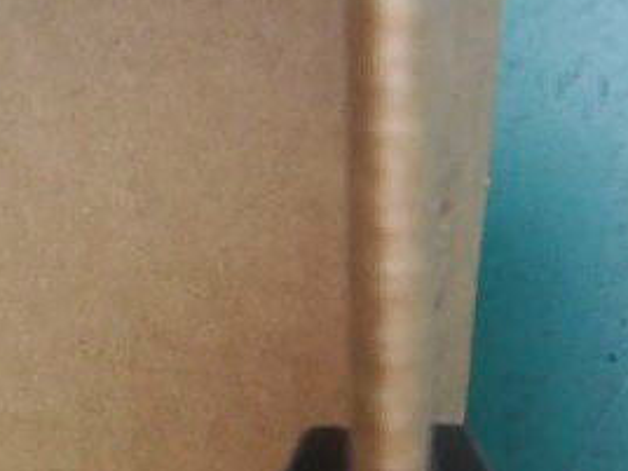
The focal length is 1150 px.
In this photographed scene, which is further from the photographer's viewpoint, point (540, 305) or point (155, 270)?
point (540, 305)

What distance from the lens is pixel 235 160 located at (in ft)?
0.578

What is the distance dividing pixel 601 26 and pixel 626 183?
4.4cm

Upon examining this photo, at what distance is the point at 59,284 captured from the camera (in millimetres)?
184

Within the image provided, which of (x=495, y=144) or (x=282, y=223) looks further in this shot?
(x=495, y=144)

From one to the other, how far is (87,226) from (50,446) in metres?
0.037

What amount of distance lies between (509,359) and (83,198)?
6.00 inches

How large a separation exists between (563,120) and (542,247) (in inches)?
1.36

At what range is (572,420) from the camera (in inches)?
11.55

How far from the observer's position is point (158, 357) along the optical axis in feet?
0.601

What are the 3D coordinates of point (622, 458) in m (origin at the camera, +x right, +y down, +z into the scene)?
(0.077, 0.056, 0.289)

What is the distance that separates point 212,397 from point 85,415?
21mm

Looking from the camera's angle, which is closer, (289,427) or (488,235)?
(289,427)

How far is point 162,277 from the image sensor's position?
181mm

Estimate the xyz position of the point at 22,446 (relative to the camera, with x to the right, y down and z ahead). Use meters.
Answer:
(-0.047, 0.034, 0.190)

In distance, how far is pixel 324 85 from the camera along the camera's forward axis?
0.173m

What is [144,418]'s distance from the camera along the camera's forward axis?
18.5 centimetres

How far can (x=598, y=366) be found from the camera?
11.55 inches

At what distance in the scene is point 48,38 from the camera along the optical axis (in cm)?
17.8

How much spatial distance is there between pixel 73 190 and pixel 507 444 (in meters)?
0.157

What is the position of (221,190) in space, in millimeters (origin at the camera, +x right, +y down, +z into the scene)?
(-14, -7, 177)
